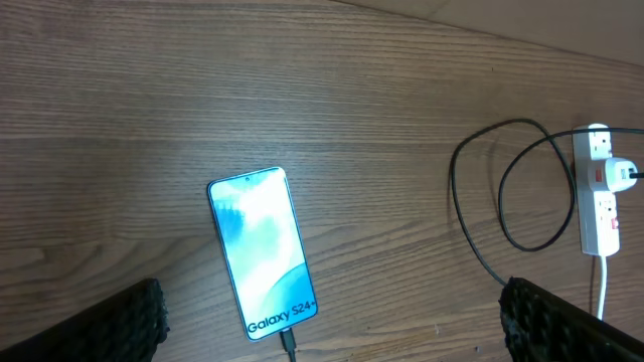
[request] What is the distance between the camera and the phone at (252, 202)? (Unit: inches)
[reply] 12.4 inches, roughly.
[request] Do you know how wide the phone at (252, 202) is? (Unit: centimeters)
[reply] My estimate is 7.3 centimeters.
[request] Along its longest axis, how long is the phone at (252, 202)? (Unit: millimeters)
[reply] I'd guess 156 millimeters.
